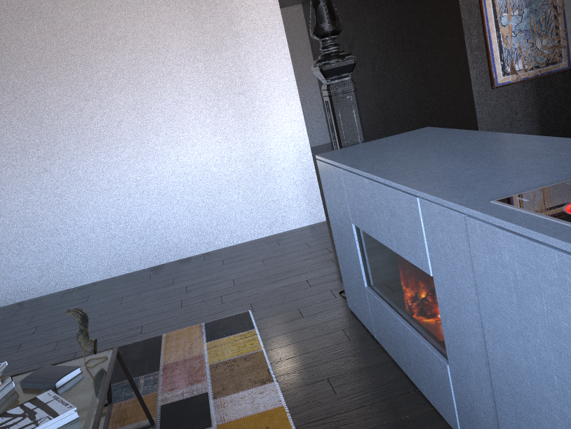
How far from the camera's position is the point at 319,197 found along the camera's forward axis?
5.37m

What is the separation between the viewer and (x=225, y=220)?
5.26 m

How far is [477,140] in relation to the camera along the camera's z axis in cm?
243

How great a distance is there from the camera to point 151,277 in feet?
16.0

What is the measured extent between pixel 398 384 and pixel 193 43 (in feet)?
11.4

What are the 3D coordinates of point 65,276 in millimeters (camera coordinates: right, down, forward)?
(-1811, 509, 5118)

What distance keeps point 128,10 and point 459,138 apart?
3.25m

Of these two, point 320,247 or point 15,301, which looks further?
point 15,301

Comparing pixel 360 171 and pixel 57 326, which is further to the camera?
pixel 57 326

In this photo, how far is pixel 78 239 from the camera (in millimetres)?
5085

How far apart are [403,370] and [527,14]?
13.2ft

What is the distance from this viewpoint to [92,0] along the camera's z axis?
4.81m

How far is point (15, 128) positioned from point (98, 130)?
2.03 ft

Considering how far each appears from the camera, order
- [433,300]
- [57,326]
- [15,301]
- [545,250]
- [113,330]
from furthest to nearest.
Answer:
[15,301]
[57,326]
[113,330]
[433,300]
[545,250]

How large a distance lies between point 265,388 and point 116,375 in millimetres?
920

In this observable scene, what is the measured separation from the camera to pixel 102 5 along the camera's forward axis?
4828 mm

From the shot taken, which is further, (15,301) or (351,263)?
(15,301)

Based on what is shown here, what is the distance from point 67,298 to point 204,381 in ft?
8.03

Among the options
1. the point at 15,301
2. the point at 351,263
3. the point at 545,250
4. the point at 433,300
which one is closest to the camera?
the point at 545,250

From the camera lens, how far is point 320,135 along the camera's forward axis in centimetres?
1125

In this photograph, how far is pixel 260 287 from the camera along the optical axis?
401cm

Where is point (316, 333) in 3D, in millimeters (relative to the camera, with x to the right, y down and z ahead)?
(156, 595, 3080)

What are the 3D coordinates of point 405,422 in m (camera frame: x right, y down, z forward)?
(0.42, 0.73, 2.15)
